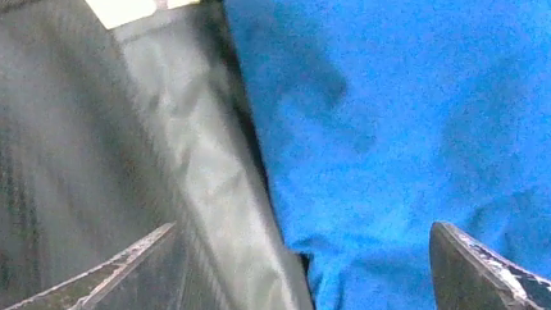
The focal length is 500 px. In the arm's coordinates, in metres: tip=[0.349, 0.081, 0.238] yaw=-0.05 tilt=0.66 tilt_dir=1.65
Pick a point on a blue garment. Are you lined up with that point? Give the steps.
Blue garment: at (470, 90)
Where the gripper would land if it went straight down: (327, 155)
Error right in the image ≈ 0.068 m
Error up in the image ≈ 0.033 m
Image right, in the arm's axes = (cos(yaw), sin(yaw)) = (cos(-0.05), sin(-0.05)) = (0.999, -0.050)
Image up, in the arm's axes = (-sin(yaw), cos(yaw)) = (0.050, 0.999)
Move = error right × image right + error up × image up = 0.068 × (0.999, -0.050) + 0.033 × (0.050, 0.999) = (0.070, 0.030) m
Goal = tip + move = (0.349, 0.081) + (0.070, 0.030) = (0.419, 0.111) m
Length of the move = √(0.070² + 0.030²) = 0.076 m
Lined up (within 0.02 m)? 0.076 ≥ 0.02, so no
